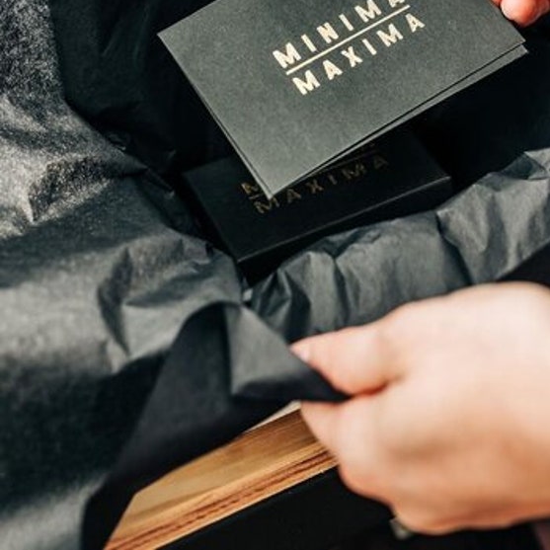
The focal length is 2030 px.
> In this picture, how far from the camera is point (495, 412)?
61.8 centimeters.
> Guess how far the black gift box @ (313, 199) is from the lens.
77.3 centimeters.
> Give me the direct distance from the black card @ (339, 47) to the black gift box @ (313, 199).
6.2 centimeters.
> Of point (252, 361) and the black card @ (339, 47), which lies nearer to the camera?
Point (252, 361).
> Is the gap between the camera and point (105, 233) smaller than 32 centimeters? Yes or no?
No.
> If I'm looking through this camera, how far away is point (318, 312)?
70.0 centimeters.
